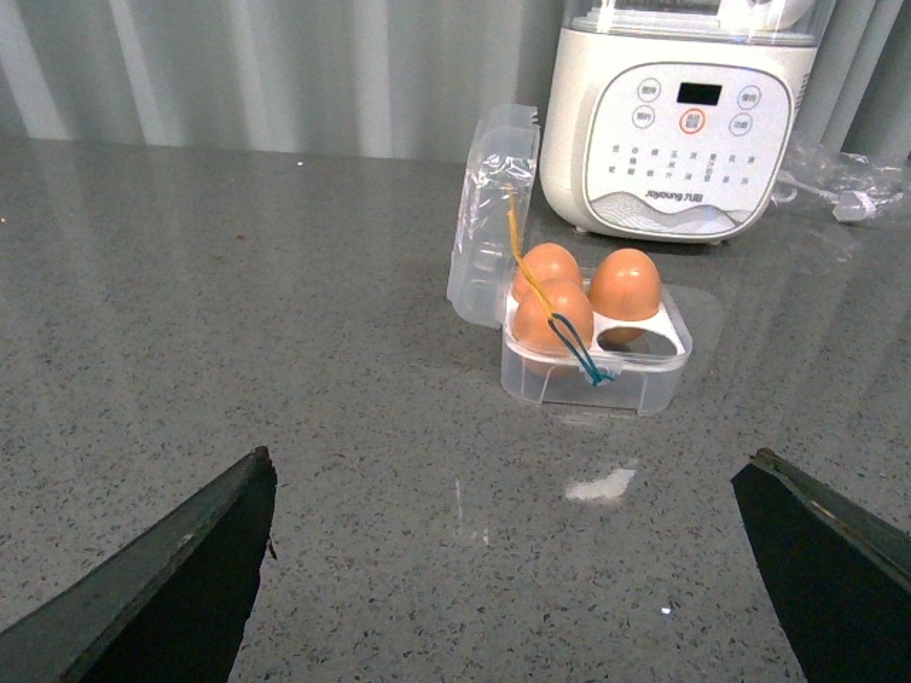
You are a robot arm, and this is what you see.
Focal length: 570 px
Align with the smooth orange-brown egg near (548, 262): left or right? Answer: right
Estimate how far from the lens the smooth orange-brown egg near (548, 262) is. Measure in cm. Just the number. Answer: 32
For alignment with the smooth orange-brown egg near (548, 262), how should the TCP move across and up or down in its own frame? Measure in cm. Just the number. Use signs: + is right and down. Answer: 4, 5
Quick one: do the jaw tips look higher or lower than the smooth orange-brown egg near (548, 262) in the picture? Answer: lower
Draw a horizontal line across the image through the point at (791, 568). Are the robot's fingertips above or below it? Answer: above
